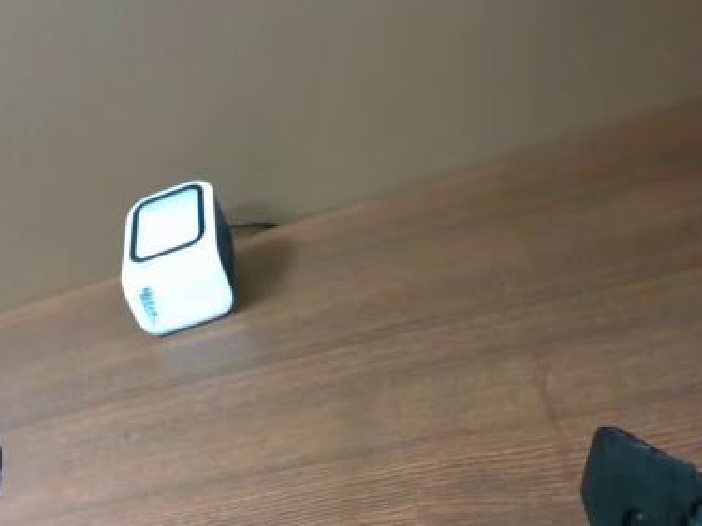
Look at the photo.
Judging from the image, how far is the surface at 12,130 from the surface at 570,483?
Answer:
58 centimetres
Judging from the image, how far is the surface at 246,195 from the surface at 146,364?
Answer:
21 centimetres
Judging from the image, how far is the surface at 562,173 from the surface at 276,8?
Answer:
30 centimetres
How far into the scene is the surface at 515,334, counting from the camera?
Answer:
39 centimetres
